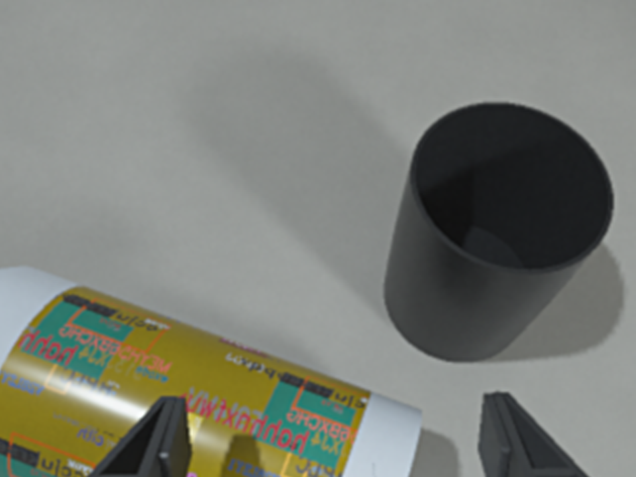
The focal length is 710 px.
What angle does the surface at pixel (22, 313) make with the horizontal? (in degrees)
17

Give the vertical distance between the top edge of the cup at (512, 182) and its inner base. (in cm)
6.5

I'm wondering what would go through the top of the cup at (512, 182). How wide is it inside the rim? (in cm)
5.5

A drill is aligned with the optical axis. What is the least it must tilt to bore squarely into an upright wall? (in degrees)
60

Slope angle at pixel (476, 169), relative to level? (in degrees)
89

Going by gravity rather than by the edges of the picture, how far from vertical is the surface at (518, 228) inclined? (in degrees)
2

